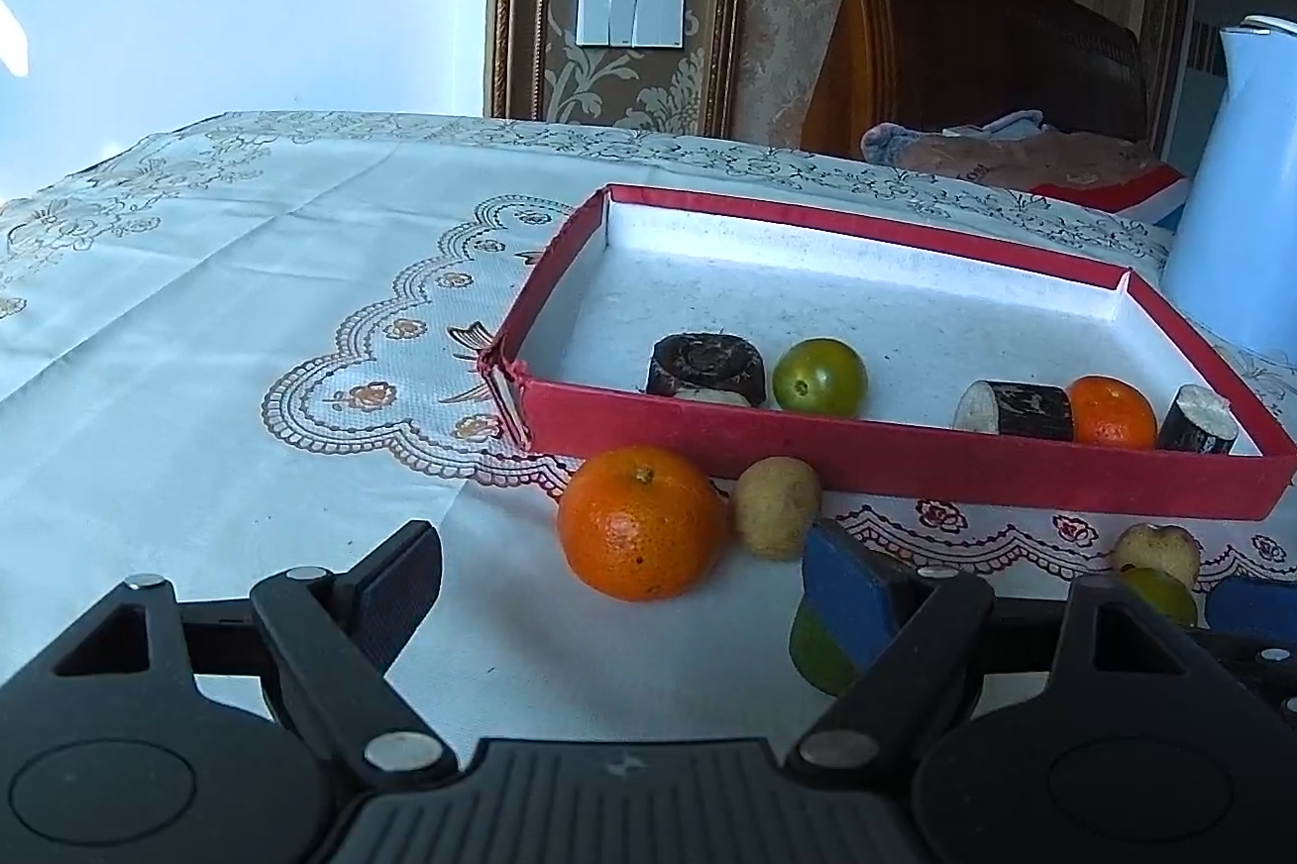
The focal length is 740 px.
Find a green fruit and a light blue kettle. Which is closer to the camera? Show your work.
Green fruit: pixel (820, 378), depth ~ 24.8 cm
Light blue kettle: pixel (1244, 207), depth ~ 36.6 cm
Comparison: 24.8 < 36.6
Closer: green fruit
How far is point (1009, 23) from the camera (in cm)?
143.8
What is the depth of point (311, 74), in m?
0.823
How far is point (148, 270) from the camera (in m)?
0.340
